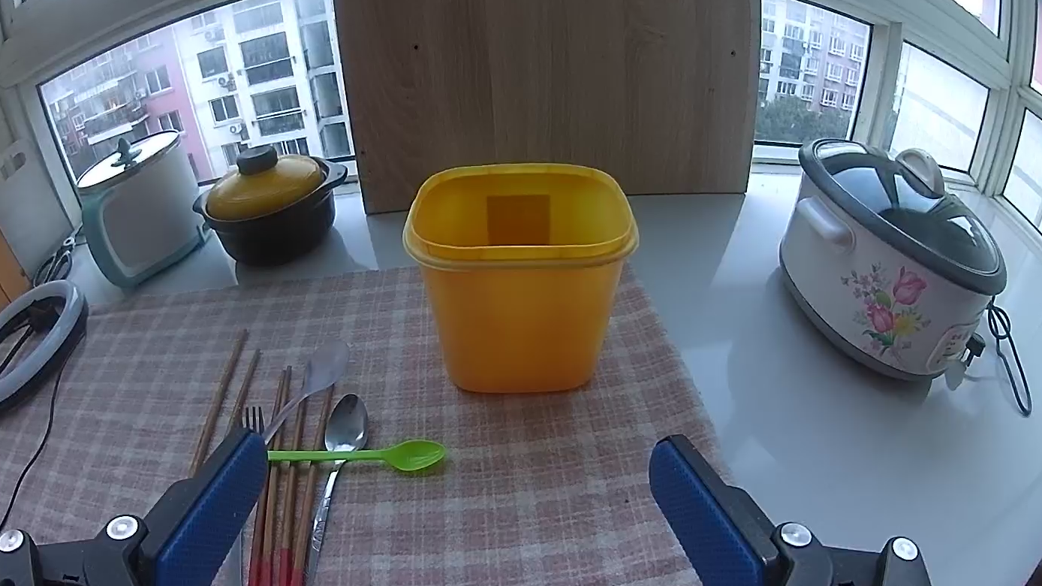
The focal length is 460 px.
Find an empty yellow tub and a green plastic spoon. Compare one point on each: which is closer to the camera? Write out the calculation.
Empty yellow tub: pixel (520, 277), depth ~ 26.5 cm
Green plastic spoon: pixel (368, 457), depth ~ 31.0 cm
Compare the depths: 26.5 < 31.0
Closer: empty yellow tub
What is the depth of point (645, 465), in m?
0.292
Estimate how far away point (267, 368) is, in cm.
39.3
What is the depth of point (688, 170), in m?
0.564
